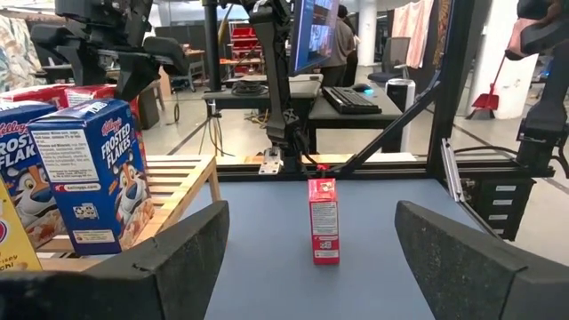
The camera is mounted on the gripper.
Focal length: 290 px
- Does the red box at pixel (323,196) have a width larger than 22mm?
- yes
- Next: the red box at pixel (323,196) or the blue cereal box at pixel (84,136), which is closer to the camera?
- the blue cereal box
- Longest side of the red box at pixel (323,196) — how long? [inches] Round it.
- approximately 5in
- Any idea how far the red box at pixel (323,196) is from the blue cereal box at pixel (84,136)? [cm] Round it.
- approximately 30cm
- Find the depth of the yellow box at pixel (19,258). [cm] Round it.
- approximately 18cm
